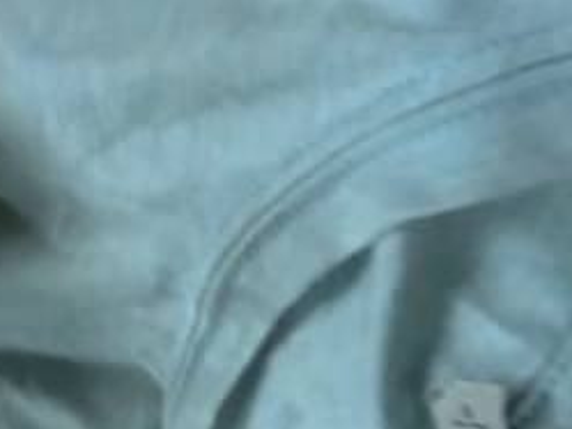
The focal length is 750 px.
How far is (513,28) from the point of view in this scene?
0.133 m

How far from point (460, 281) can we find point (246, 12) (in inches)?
2.76

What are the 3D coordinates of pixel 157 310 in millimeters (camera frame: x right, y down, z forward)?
(-34, 25, 190)

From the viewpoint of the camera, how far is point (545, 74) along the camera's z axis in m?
0.132

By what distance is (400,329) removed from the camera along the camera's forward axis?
15.6cm

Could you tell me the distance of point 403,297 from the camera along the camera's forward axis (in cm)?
15.4

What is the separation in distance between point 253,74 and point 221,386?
0.074m

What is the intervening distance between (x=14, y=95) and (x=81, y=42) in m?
0.025

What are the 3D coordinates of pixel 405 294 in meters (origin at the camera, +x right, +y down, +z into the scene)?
(0.023, 0.016, 0.154)

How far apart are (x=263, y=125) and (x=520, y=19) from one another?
0.180ft

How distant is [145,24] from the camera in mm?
171

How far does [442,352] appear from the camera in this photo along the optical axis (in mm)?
157

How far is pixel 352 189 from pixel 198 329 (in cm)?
5.5

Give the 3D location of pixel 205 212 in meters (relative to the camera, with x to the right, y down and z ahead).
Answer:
(-0.019, 0.000, 0.174)

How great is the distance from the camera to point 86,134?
18.3cm

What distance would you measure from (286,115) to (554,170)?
0.053m

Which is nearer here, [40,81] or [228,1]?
[228,1]

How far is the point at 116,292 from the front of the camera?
19.2cm

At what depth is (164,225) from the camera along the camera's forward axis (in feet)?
0.592

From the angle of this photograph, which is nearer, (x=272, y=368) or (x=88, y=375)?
(x=272, y=368)
